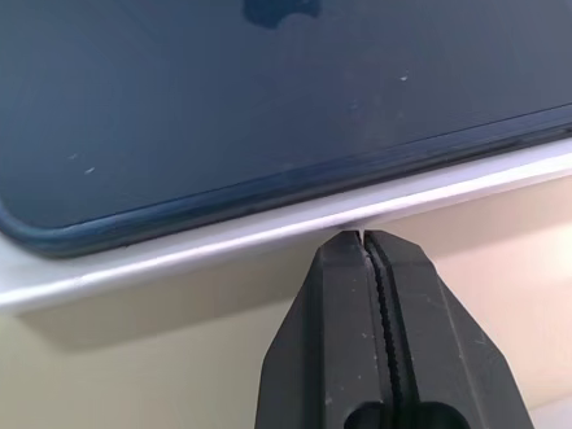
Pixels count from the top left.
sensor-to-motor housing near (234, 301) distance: No motor housing in view
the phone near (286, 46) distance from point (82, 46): 4 cm
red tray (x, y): Not in this picture
